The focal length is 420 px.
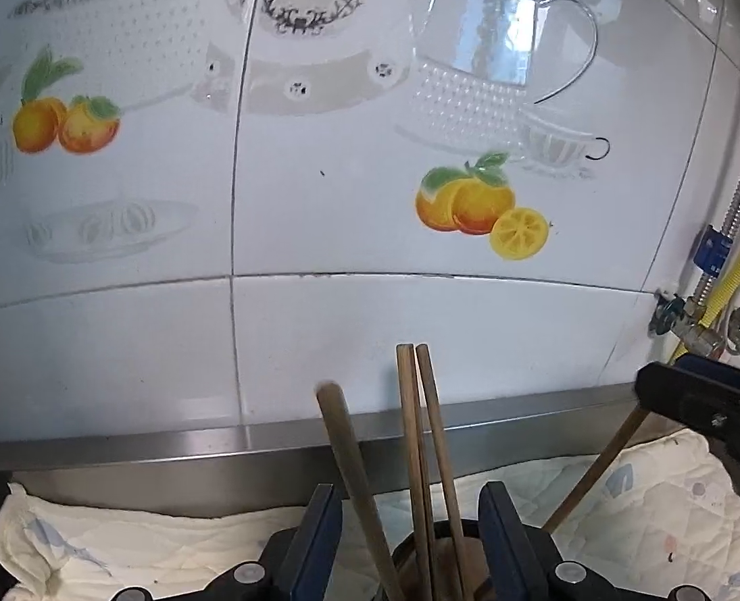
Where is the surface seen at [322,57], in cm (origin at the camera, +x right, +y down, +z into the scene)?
(-2.6, -12.1, 18.0)

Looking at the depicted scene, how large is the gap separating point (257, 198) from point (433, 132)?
3.87 inches

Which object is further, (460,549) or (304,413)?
(304,413)

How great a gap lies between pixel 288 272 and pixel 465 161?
0.12 metres

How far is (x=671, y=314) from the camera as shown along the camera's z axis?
0.33 metres

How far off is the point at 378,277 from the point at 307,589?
0.629ft

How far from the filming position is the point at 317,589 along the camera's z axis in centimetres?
7.8

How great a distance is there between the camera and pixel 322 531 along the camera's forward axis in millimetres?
94

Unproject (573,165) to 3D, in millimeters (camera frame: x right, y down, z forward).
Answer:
(129, -95, 242)

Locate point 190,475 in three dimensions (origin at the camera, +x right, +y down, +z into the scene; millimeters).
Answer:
(-124, 111, 244)

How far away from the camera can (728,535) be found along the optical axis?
0.30 metres

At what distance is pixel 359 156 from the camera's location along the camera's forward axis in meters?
0.21

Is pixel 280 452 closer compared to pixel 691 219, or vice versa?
pixel 280 452

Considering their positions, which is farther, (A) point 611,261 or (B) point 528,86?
(A) point 611,261

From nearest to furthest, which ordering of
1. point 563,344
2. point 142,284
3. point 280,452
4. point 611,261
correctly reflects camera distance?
point 142,284 < point 280,452 < point 611,261 < point 563,344

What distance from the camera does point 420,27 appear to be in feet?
0.60

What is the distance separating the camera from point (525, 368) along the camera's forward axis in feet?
1.06

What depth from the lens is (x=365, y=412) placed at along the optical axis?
0.30m

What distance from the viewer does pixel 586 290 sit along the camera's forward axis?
0.30 m

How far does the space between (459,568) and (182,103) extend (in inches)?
11.85

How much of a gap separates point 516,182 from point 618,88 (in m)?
0.11

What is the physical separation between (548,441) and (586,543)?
11.6 centimetres

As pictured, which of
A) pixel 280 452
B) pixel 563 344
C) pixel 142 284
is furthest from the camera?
pixel 563 344
